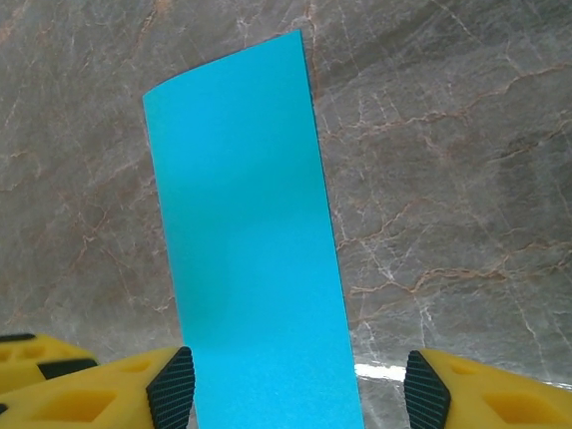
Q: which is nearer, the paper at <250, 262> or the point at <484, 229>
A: point at <484, 229>
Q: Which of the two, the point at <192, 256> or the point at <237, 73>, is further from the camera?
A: point at <192, 256>
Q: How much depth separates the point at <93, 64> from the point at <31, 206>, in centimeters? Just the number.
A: 5.6
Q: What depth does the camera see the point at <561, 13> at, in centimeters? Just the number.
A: 10.8
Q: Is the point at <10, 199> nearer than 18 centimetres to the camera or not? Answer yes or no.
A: No
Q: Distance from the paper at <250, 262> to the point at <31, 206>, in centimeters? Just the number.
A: 20.0
